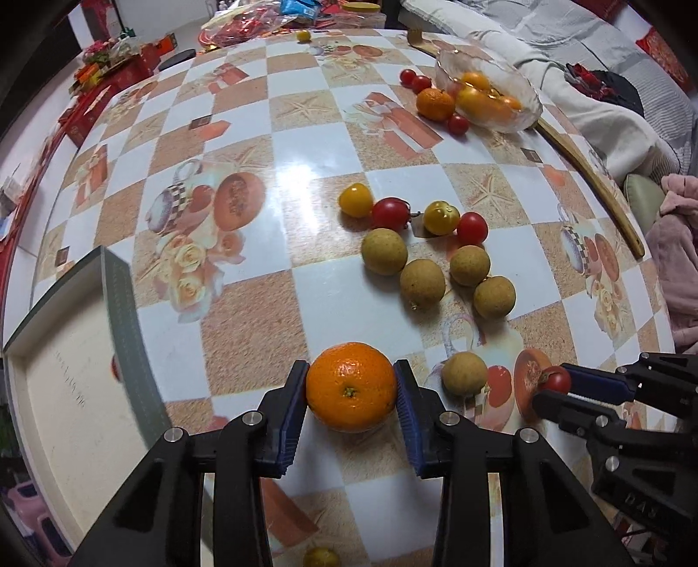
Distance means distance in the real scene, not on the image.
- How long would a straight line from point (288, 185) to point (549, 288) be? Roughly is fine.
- Close to 0.21 meters.
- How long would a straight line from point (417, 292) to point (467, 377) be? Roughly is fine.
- Close to 0.05 meters.
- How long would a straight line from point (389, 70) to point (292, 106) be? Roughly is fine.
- Close to 0.14 meters.
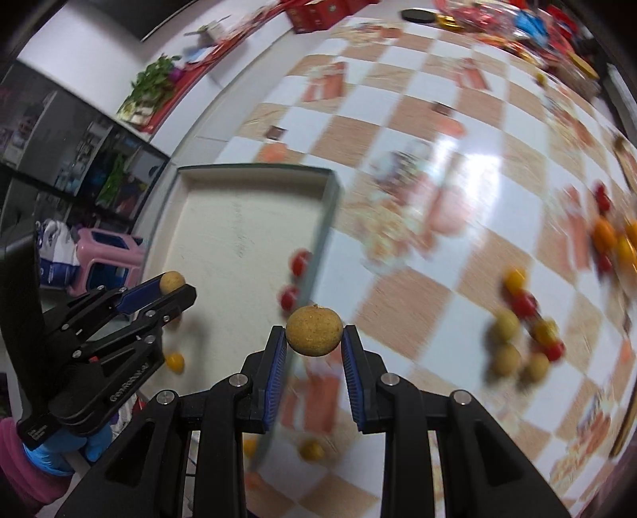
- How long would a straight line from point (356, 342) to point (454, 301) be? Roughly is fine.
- Close to 0.12 meters.
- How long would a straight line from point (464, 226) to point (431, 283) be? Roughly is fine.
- Close to 0.06 meters.
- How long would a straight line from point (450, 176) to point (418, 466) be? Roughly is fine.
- Close to 0.23 meters.
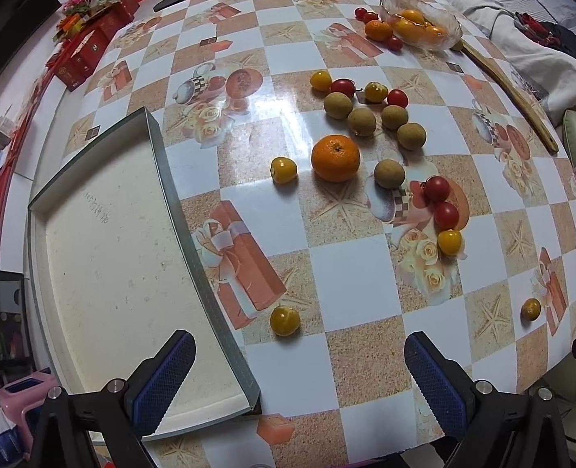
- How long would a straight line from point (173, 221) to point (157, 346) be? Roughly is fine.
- Close to 0.11 meters.
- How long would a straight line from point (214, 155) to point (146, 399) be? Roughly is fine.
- Close to 0.21 meters.
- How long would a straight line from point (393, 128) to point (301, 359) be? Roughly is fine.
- Close to 0.22 meters.
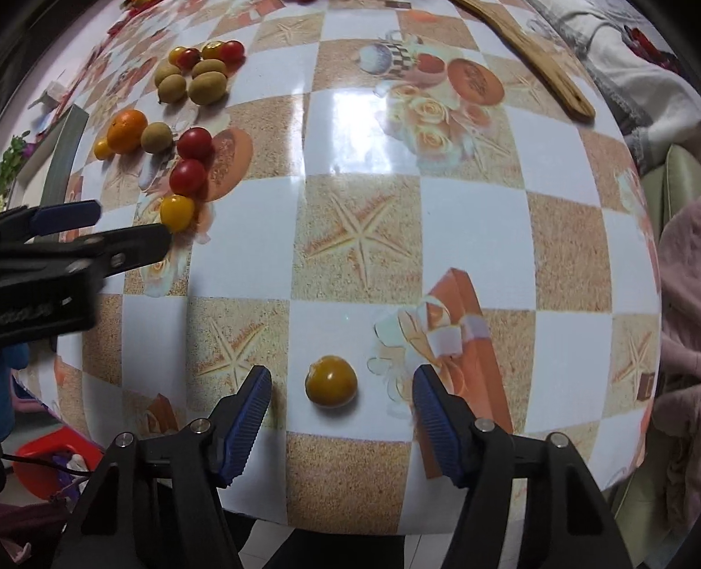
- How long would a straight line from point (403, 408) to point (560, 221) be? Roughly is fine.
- Close to 0.14 meters.
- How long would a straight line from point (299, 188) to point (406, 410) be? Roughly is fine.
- Close to 0.12 meters.
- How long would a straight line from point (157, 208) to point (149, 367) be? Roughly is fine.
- Close to 0.10 meters.
